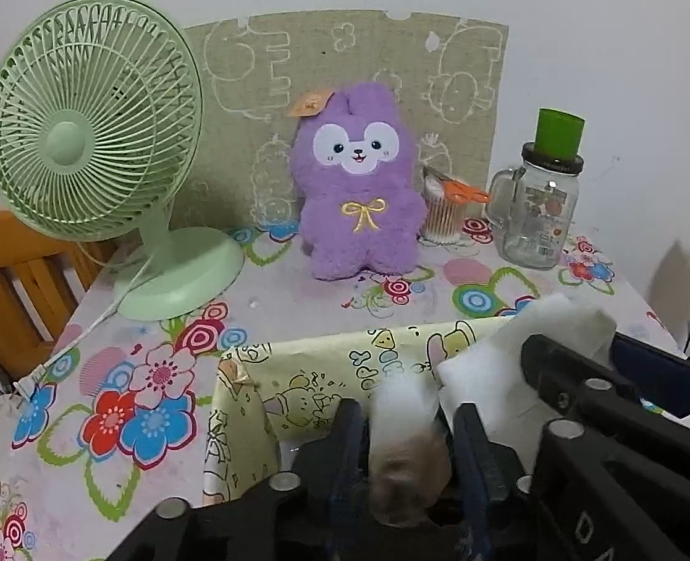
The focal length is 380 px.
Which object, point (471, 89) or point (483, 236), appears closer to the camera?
point (471, 89)

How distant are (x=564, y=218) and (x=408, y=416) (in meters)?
0.363

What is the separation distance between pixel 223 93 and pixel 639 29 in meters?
0.592

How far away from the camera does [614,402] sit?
2.70 inches

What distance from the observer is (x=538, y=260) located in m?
0.407

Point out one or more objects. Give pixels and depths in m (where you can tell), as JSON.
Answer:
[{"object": "green desk fan", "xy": [89, 127]}, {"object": "purple plush rabbit", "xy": [359, 188], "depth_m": 0.380}, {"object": "green cap", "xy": [559, 135], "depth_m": 0.335}, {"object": "yellow cartoon-print fabric bin", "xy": [300, 375], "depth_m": 0.210}]

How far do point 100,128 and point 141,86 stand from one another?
0.139 feet

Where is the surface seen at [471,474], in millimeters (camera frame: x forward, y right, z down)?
(76, 28, 45)

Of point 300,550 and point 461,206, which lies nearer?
point 300,550

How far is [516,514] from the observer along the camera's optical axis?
0.197ft

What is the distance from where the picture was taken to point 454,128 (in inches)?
18.06

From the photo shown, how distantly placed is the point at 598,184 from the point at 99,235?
2.199ft

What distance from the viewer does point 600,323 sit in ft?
0.364

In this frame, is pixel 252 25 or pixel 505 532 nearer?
pixel 505 532

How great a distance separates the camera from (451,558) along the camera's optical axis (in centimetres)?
14.7

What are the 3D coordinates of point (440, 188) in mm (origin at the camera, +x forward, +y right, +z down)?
(439, 112, -112)

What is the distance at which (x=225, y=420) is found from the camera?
0.170m

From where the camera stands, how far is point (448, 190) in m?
0.414
